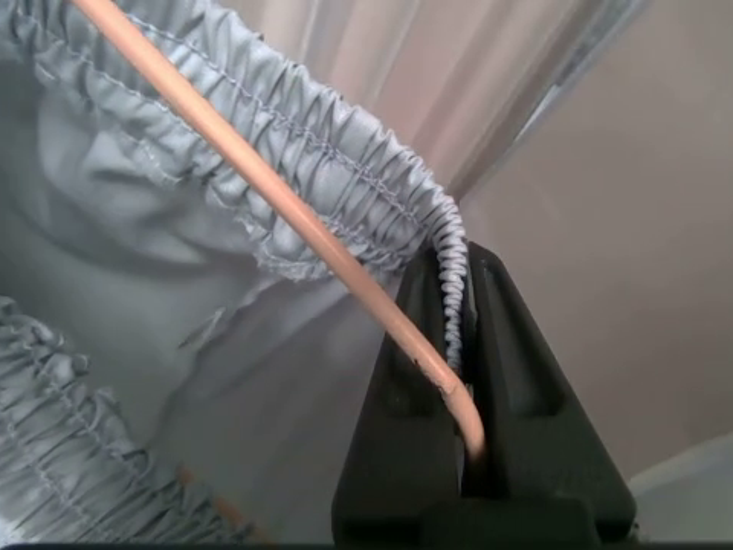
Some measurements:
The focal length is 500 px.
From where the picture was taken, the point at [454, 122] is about 148 centimeters away.
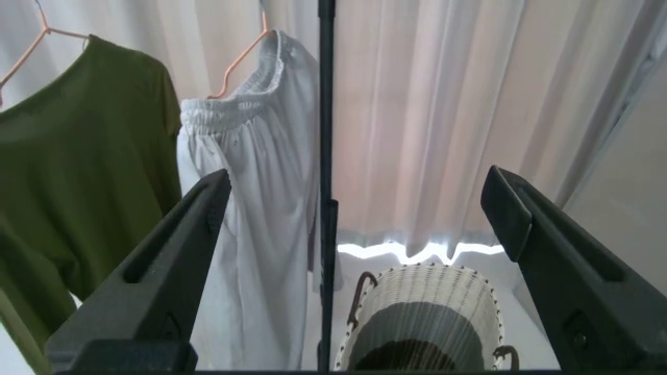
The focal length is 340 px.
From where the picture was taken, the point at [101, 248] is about 59 centimeters away.
